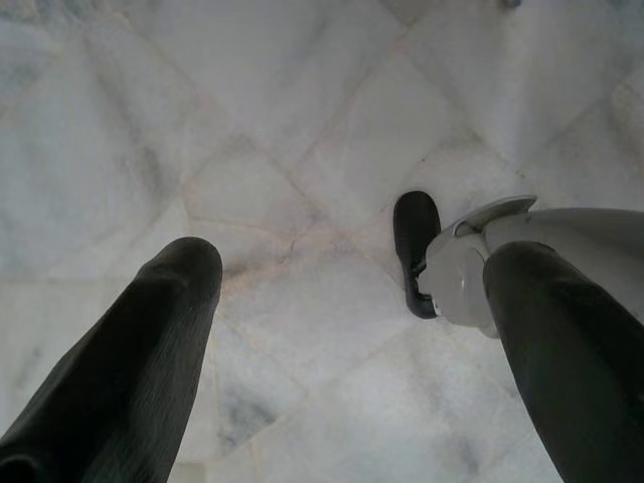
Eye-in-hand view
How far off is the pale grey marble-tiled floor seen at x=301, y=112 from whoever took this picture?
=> 61.2 centimeters
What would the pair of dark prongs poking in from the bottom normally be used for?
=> gripping and holding things
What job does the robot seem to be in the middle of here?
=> No clear task can be made out, as nothing is being held.
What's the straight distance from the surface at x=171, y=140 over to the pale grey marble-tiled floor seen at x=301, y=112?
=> 20.4 centimeters
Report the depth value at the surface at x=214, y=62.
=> 61.5 centimeters
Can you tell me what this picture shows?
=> It looks down on a pale, marble-like floor with veins and seams, with two dark gripper fingers reaching in from below and a grey object with a black end on the right.
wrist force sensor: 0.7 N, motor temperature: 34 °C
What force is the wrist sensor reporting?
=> The wrist sensor is reporting 0.7 N.
